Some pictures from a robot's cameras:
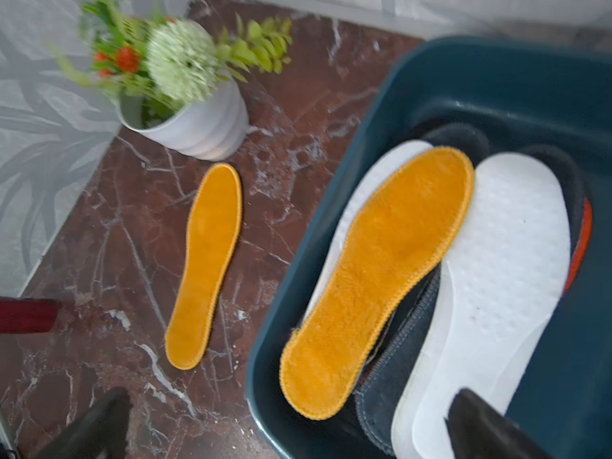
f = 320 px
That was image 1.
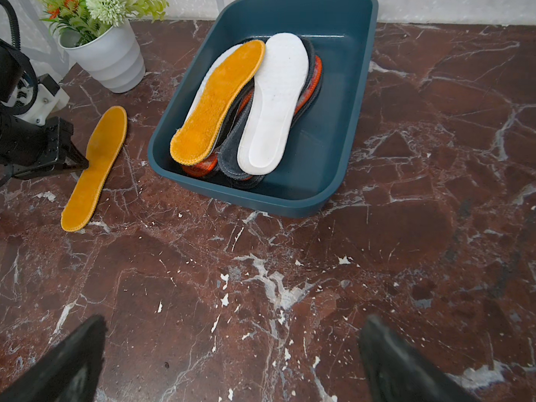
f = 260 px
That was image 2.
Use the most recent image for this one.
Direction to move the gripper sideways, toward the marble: right.
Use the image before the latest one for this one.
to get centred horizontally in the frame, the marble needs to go right.
